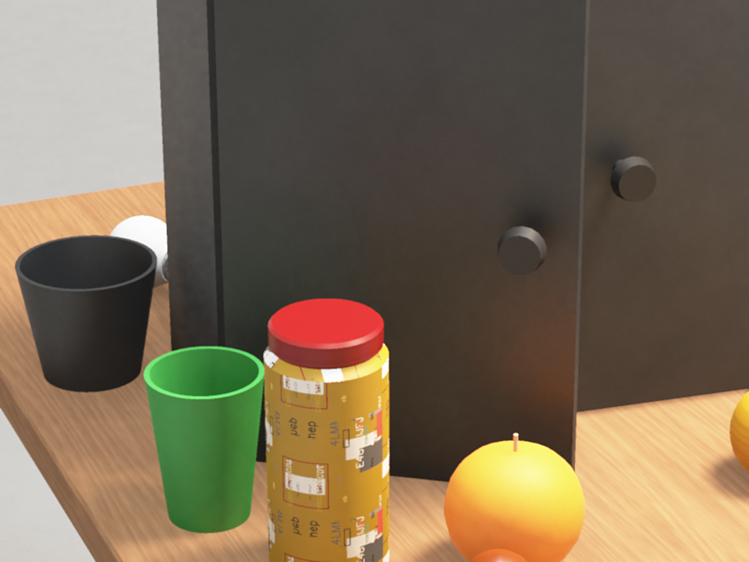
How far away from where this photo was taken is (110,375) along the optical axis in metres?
1.564

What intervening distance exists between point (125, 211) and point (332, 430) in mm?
598

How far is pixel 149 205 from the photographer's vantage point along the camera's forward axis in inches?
73.31

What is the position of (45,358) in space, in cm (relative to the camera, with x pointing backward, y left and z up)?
(-156.7, 21.2, -5.0)

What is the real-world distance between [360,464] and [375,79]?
0.715 feet

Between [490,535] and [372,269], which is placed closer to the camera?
[490,535]

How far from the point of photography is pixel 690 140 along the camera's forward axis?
58.24 inches

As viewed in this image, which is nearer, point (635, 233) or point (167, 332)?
point (635, 233)

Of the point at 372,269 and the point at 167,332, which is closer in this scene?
the point at 372,269

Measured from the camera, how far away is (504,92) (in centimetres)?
134.3

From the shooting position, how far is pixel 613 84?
1450 mm

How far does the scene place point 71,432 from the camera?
4.972ft

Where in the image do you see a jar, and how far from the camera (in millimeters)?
(327,433), 1293 millimeters

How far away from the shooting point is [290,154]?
54.63 inches

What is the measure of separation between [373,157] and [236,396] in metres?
0.156

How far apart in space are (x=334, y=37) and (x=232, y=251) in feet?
0.490

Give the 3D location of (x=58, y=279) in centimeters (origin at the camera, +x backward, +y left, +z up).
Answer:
(-160.3, 20.8, 0.1)

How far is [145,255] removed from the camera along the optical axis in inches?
62.45
